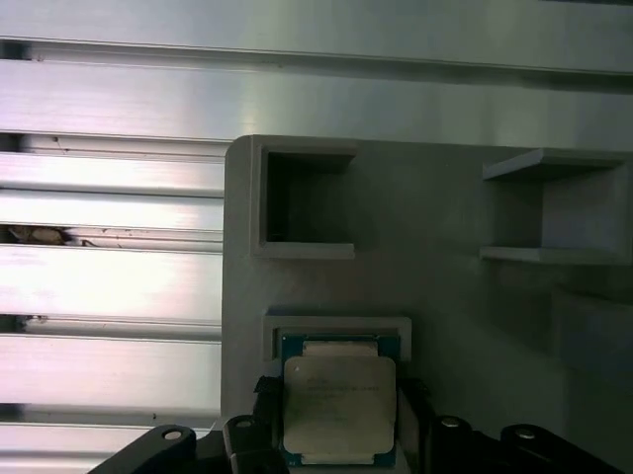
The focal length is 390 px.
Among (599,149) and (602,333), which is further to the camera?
(599,149)

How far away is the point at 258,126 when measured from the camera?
16.9 centimetres

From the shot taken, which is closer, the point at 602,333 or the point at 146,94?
the point at 602,333

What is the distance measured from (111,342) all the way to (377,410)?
0.385ft

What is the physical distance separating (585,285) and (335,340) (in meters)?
0.113

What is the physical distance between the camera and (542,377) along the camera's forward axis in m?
0.170

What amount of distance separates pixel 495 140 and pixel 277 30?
10.7 centimetres

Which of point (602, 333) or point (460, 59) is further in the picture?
point (460, 59)

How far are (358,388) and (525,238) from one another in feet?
0.314

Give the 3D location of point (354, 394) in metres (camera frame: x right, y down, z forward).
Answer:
(0.014, 0.056, 0.143)

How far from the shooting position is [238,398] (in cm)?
16.6

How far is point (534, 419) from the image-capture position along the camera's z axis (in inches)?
6.72

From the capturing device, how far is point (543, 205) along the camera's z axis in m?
0.164

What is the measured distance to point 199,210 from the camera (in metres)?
0.170

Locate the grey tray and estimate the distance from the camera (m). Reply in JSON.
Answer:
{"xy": [445, 316], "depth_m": 0.168}

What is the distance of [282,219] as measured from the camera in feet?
0.531

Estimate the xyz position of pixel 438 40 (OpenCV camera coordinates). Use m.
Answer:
(0.054, -0.088, 0.170)

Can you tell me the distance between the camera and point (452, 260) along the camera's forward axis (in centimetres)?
16.7
